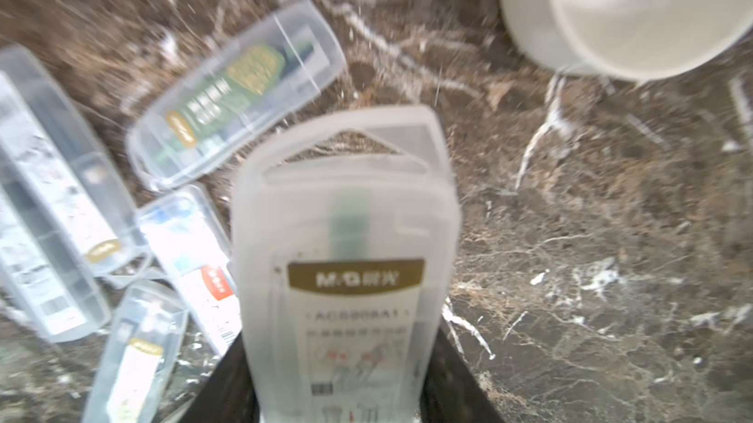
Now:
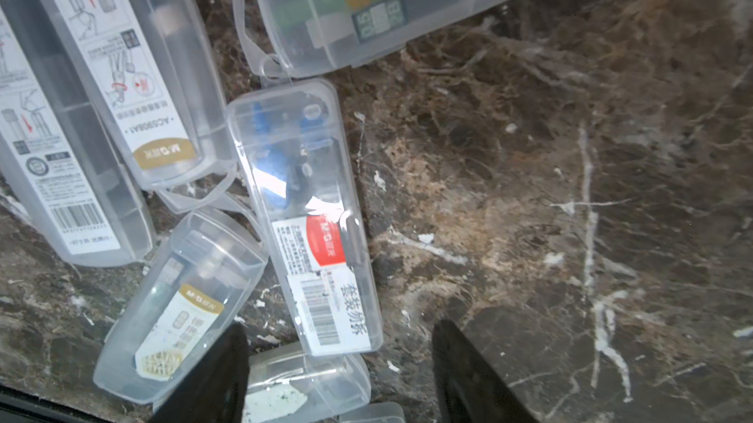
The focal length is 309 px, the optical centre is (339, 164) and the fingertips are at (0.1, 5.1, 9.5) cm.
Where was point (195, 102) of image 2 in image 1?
[117, 216]
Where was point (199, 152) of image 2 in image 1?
[124, 244]
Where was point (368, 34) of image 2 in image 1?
[208, 154]
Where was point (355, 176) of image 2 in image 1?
[231, 234]
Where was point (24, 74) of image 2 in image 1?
[15, 223]
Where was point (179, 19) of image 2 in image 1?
[101, 172]
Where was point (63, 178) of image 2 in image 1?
[44, 282]
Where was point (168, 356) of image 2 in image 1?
[131, 402]
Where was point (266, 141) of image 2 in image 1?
[163, 228]
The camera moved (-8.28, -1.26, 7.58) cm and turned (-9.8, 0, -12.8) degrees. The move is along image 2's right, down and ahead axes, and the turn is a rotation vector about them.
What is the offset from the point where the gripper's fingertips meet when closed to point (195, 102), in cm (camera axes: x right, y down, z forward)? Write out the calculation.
In image 1: (117, 216)
Lens distortion: small
With the camera's turn undone = (117, 216) rotated by (9.8, 0, 12.8) degrees = (117, 113)
Disparity in x = 117 - 195 = -78 px
Pixels from centre = 117 - 339 = -222 px
Depth = (focal length * move right - pixels from centre * move ahead) / disparity = (309 * (-8.28) - (-222) * 7.58) / (-78) = (-2558.52 - (-1682.76)) / (-78) = -875.76 / (-78) = 11.2 cm
Right of the camera ≈ -5.3 cm
Down from the camera ≈ -2.1 cm
From the fingertips = (right, down, depth) - fingertips = (-5.3, -2.1, 11.2) - (0.1, 5.1, 9.5) = (-5.4, -7.2, 1.7) cm
Is that point where the fingertips would close? no
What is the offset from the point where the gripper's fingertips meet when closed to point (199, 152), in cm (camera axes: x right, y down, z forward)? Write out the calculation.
In image 1: (124, 244)
Lens distortion: small
With the camera's turn undone = (124, 244) rotated by (9.8, 0, 12.8) degrees = (121, 142)
Disparity in x = 121 - 199 = -78 px
Pixels from centre = 121 - 339 = -218 px
Depth = (focal length * move right - pixels from centre * move ahead) / disparity = (309 * (-8.28) - (-218) * 7.58) / (-78) = (-2558.52 - (-1652.44)) / (-78) = -906.08 / (-78) = 11.6 cm
Right of the camera = (x - centre x) * depth / focal length = (199 - 339) * 11.6 / 309 = -5.3 cm
Down from the camera = (y - centre y) * depth / focal length = (152 - 164) * 11.6 / 309 = -0.5 cm
From the fingertips = (right, down, depth) - fingertips = (-5.3, -0.5, 11.6) - (0.1, 5.1, 9.5) = (-5.4, -5.6, 2.1) cm
Is that point where the fingertips would close? no
